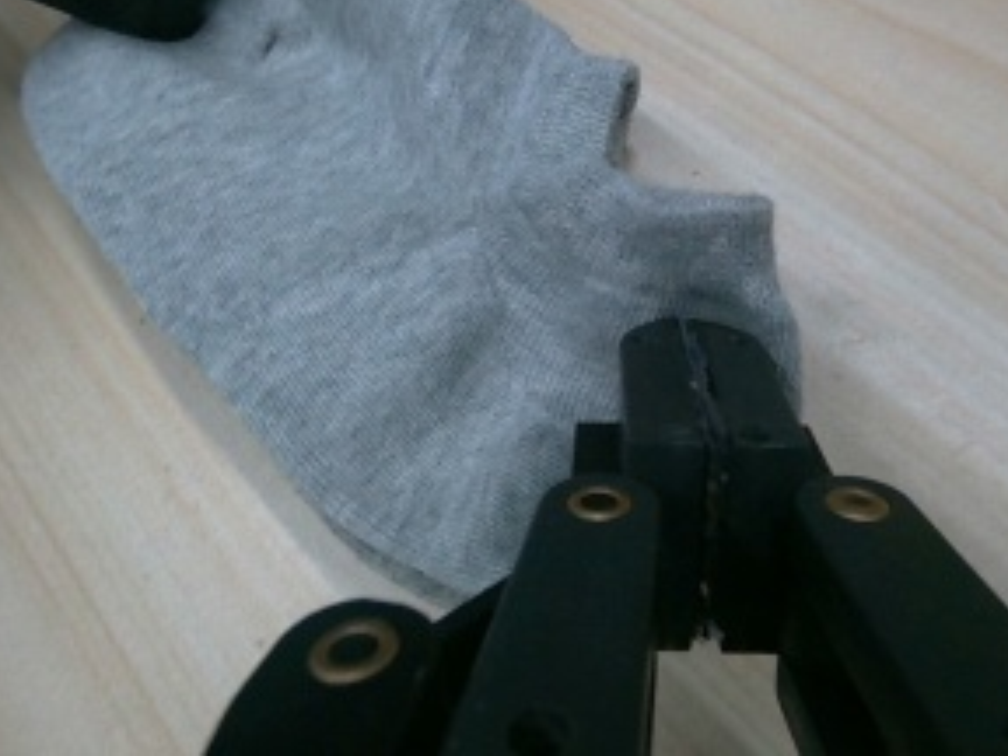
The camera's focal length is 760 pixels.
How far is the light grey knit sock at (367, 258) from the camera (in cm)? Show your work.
Physical span ≈ 7.6 cm
Edge pixels: (217, 387), (597, 61)
Span in the image = sqrt((597 - 217)^2 + (387 - 61)^2) = 501 px
Depth = focal length * physical span / span in the image = 760 * 7.6 / 501 = 11.5 cm
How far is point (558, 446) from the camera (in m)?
0.101
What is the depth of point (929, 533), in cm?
6.6
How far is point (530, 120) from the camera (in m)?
0.119
